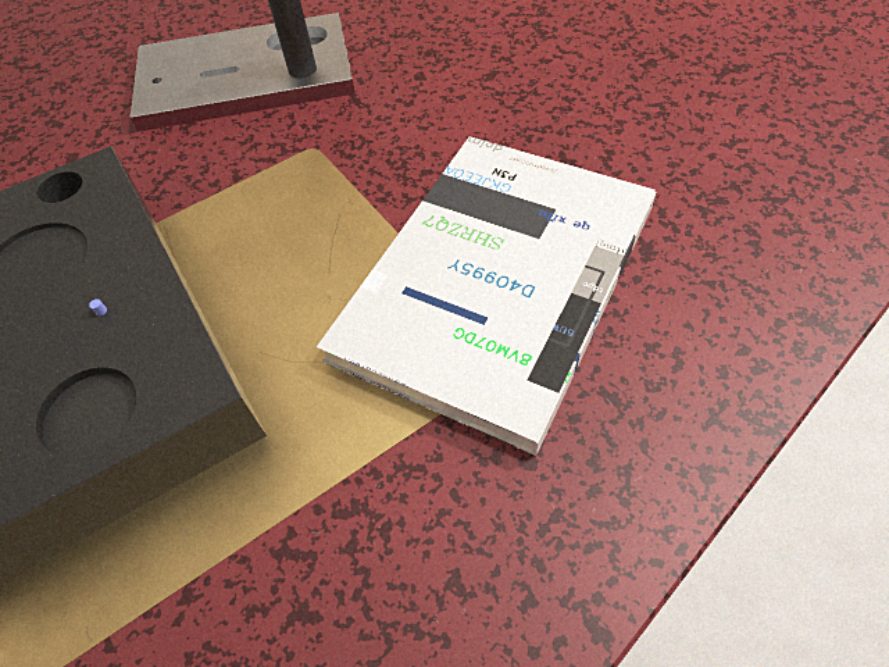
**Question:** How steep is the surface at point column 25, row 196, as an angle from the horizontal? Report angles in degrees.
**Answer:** 0°

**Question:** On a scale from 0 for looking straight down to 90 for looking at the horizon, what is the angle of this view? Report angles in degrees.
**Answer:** 34°

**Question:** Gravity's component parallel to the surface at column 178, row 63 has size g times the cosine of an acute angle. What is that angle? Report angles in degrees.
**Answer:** 90°

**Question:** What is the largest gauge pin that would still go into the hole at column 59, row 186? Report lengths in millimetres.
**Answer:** 25 mm

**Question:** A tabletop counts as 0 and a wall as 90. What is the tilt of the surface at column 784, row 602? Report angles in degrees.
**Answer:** 0°

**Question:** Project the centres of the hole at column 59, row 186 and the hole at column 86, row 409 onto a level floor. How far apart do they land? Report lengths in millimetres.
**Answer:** 157 mm

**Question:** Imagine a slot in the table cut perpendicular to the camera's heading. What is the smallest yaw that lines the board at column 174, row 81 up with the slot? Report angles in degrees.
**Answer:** 11°

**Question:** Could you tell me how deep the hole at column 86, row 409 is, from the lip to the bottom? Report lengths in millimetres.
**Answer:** 6 mm

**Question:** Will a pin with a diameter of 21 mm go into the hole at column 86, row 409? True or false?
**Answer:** true

